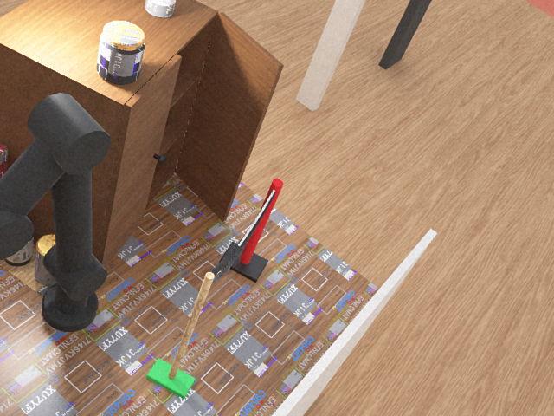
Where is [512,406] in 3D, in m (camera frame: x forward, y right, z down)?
(2.529, 0.884, 0.747)

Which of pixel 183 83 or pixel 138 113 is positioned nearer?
pixel 138 113

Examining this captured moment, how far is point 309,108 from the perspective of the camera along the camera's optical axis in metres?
3.39

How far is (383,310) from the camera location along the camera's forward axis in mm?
2656

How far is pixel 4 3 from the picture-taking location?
3238 mm

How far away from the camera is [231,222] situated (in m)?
1.91

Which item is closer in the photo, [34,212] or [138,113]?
[138,113]

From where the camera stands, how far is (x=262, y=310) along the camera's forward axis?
1735mm

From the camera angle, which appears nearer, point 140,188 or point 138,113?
point 138,113

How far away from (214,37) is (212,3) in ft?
7.53

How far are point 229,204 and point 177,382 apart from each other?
0.53m

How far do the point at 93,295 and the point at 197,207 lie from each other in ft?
1.44

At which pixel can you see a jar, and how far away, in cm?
[120, 52], 124.7 cm

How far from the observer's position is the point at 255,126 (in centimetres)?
164.4

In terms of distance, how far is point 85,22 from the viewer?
1.41m

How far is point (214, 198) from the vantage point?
1.88 meters

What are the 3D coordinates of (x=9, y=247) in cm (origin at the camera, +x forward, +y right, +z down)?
(115.1, -45.7, 6.7)

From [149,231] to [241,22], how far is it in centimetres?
224.8
